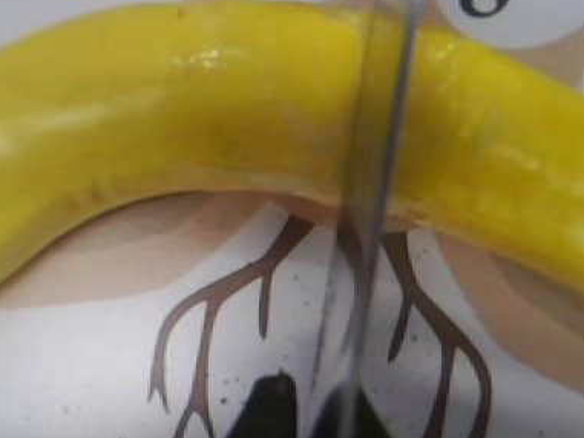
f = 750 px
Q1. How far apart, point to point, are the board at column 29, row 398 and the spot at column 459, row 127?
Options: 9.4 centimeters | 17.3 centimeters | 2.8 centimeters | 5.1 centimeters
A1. 9.4 centimeters

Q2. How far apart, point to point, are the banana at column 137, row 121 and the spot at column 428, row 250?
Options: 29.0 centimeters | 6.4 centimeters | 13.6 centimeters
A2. 6.4 centimeters

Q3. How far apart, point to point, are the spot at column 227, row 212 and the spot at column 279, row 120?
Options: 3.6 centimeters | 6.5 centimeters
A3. 3.6 centimeters

